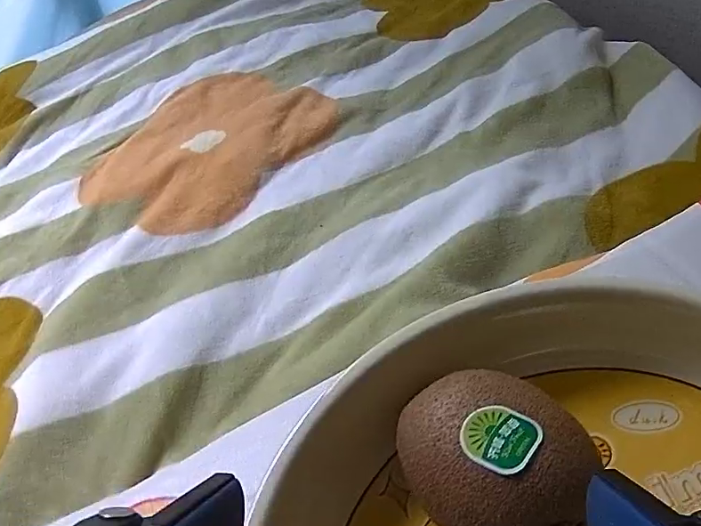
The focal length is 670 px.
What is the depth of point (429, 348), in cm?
20.7
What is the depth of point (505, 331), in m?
0.21
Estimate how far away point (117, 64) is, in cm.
81.3
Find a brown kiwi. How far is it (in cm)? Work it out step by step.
Position in the image: (490, 465)
Edges: (438, 524), (558, 404)
Apparent size = √((558 − 438)² + (524 − 404)²) = 170 px
Physical size ≈ 4.6 cm
Distance from the camera = focal length × physical size ÷ apparent size = 670 × 4.6 ÷ 170 = 18.1 cm
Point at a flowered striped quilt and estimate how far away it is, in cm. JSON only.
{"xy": [195, 177], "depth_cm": 63.3}
